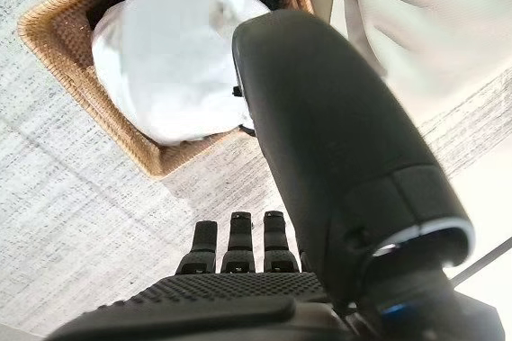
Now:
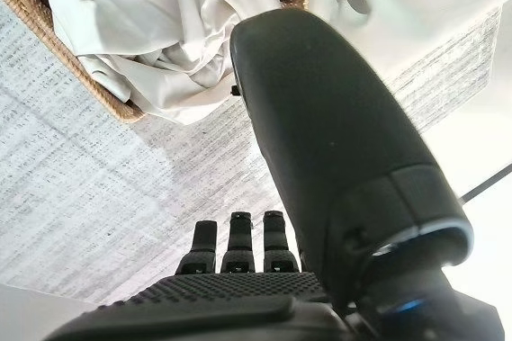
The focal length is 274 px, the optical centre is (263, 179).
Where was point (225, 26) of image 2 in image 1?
hidden
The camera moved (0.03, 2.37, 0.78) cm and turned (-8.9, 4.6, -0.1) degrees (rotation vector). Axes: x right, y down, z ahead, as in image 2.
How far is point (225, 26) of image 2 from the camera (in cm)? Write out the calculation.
In image 1: hidden, so can't triangulate
Depth ≈ 46.0 cm
